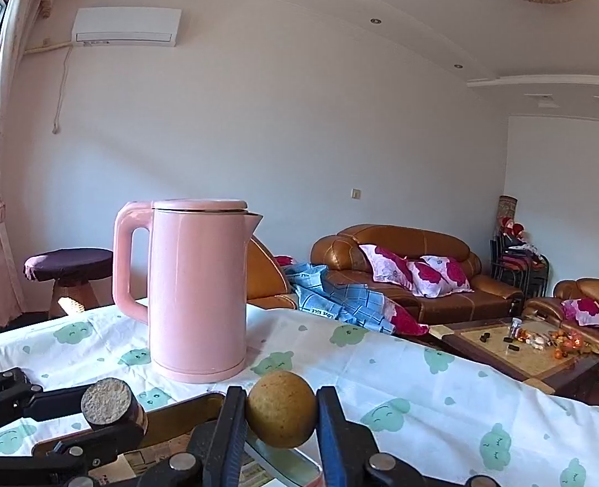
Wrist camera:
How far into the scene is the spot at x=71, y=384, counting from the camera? 33 cm
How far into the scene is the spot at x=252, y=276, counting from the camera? 138 cm
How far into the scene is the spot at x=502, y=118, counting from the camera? 394 cm
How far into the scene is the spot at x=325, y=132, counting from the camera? 283 cm
